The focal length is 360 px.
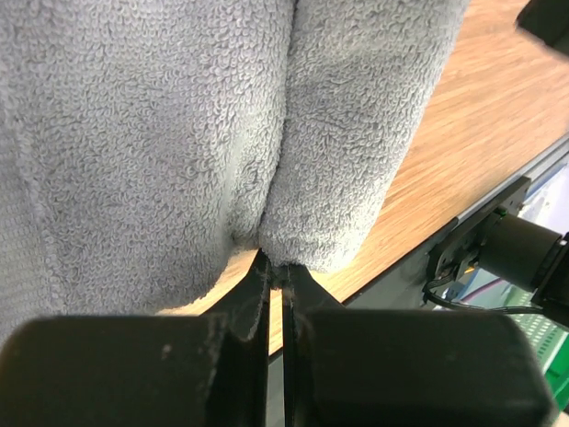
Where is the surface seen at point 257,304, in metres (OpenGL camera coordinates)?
(-0.007, -0.022, -0.090)

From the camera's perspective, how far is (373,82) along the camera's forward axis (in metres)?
0.110

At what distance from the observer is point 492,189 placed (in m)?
0.370

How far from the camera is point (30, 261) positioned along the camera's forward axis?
92 mm

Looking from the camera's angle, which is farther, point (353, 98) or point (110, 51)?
point (353, 98)

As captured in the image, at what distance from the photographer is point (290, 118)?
12.0 centimetres

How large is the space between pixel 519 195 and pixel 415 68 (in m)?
0.378

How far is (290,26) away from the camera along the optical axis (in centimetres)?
10.8

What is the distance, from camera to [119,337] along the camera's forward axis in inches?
1.29

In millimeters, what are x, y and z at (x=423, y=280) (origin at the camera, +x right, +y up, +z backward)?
(127, -61, -329)

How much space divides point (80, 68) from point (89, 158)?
21 millimetres

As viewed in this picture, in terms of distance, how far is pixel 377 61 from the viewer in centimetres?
10.8

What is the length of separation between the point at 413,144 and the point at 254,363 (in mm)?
200

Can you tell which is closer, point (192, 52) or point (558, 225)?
point (192, 52)

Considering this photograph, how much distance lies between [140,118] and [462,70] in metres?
0.209

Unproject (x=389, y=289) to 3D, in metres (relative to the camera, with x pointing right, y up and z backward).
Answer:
(0.083, -0.060, -0.285)

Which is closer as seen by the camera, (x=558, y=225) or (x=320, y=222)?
(x=320, y=222)

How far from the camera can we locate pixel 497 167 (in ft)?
1.143

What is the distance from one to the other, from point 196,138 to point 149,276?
0.047 m

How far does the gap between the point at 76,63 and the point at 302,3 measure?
6.4cm

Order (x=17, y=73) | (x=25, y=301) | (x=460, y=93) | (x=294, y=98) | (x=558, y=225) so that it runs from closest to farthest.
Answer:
1. (x=17, y=73)
2. (x=25, y=301)
3. (x=294, y=98)
4. (x=460, y=93)
5. (x=558, y=225)

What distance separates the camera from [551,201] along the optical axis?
573mm

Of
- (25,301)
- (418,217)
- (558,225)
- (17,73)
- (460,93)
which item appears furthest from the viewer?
(558,225)
